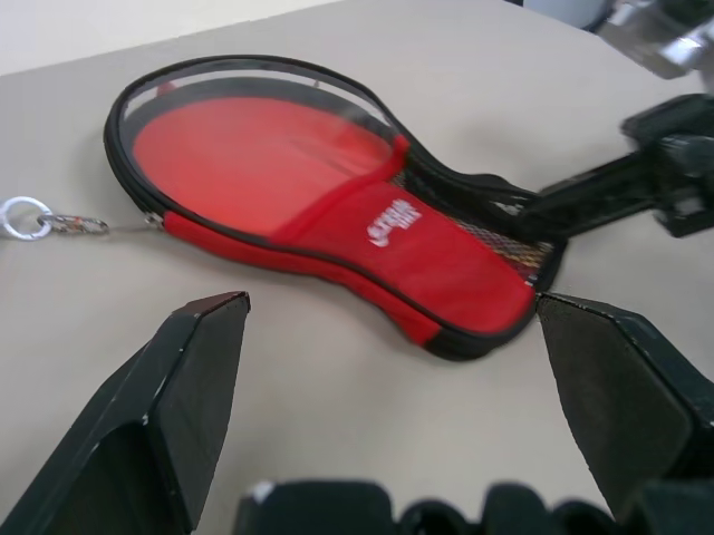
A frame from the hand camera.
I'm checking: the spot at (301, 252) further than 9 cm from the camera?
Yes.
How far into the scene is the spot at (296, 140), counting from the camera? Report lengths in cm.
I'd estimate 27.2 cm.
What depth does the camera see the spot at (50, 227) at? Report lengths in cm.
20.3 cm from the camera.
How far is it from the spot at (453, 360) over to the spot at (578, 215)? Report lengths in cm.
9.5 cm or so.
